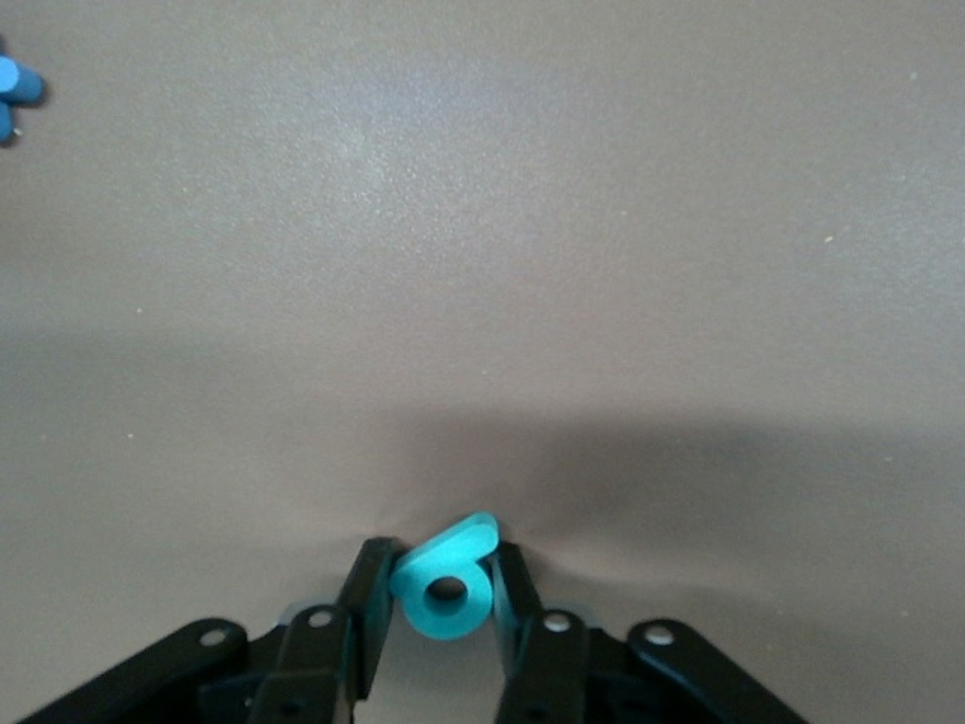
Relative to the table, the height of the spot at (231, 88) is 0.0 inches.
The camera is 6.0 inches above the table.
